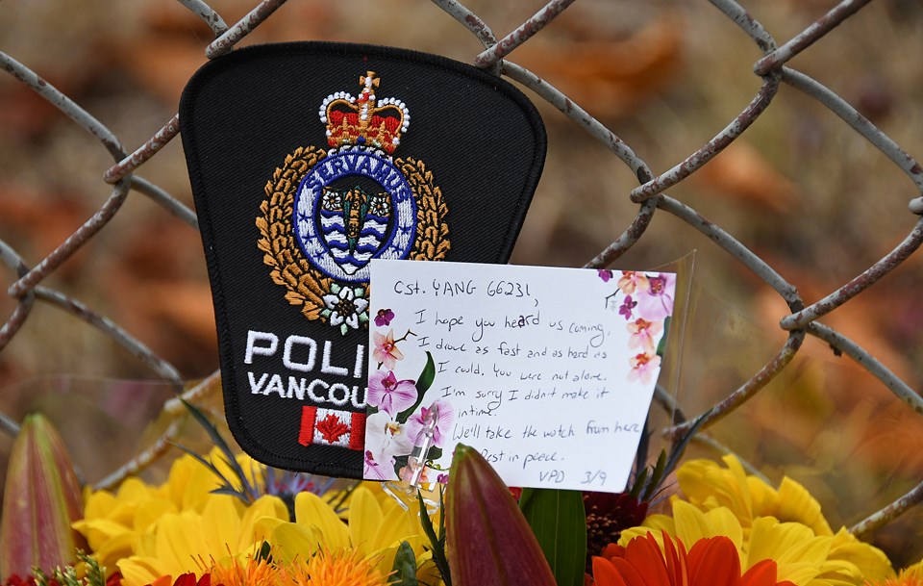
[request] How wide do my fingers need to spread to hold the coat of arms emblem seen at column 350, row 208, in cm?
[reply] Close to 5.5 cm.
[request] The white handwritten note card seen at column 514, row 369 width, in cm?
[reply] 8.0 cm, roughly.
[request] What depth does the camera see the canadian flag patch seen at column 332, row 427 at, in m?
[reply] It's 0.411 m away.
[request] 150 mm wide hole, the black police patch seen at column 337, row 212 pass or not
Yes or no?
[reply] yes
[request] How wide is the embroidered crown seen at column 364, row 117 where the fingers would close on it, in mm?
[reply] 26 mm
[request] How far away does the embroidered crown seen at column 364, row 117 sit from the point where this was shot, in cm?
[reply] I'd estimate 41.0 cm.
